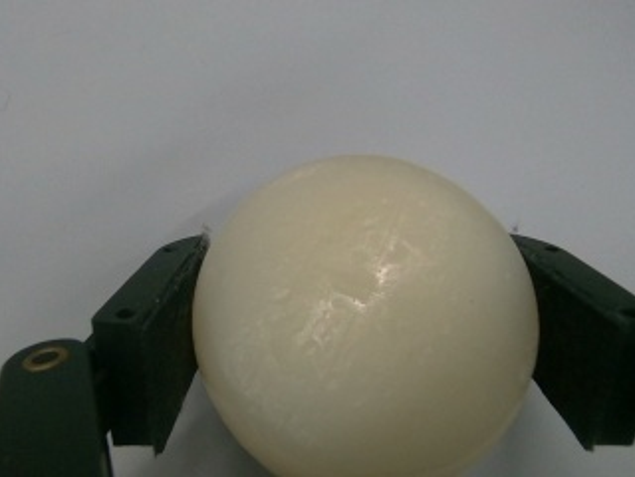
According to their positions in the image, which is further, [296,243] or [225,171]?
[225,171]

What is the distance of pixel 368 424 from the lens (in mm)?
62

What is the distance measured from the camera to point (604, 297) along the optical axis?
0.071 metres

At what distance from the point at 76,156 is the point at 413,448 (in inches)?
4.92

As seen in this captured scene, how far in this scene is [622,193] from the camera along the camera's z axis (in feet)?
0.431

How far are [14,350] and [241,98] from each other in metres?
0.097

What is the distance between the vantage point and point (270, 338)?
0.066 meters

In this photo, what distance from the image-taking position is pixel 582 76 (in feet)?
0.497

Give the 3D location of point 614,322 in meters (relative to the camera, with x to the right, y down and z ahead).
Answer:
(0.045, 0.013, 0.066)

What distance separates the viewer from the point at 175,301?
75mm

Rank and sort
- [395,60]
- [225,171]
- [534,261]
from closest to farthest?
[534,261], [225,171], [395,60]

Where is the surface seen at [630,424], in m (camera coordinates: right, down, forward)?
(0.050, 0.030, 0.069)

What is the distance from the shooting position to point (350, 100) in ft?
0.471

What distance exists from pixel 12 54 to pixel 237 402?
15.5cm

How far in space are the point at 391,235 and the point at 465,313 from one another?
0.017 metres

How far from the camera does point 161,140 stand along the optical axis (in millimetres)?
134

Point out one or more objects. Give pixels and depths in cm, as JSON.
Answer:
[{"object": "cream-coloured ball", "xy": [366, 318], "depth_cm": 6.6}, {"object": "pale table", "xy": [38, 120], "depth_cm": 13.7}]
